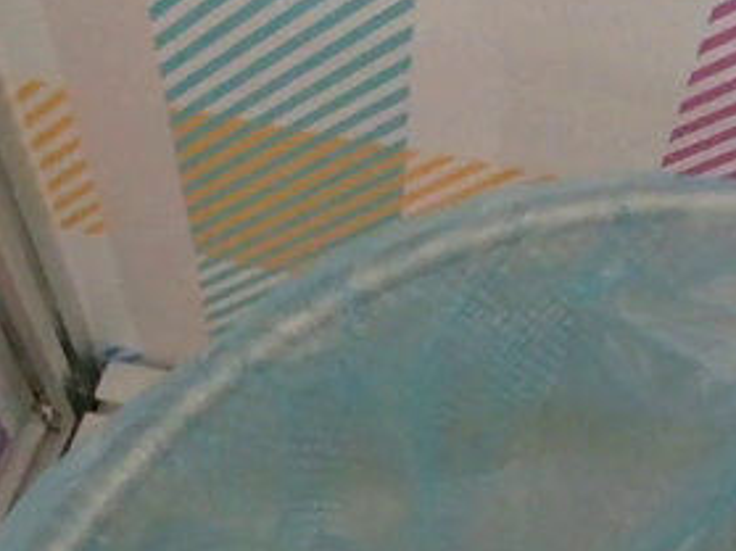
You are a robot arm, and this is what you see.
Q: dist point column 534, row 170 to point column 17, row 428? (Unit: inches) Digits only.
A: 11.9
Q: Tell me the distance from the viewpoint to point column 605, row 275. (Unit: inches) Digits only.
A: 7.8
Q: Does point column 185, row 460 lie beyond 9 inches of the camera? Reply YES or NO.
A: NO.
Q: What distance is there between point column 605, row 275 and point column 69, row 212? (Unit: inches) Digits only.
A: 11.6
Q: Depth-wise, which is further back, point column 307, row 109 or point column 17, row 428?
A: point column 17, row 428
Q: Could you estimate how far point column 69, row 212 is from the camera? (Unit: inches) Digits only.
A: 17.3
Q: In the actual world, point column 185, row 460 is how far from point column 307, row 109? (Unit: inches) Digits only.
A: 8.3
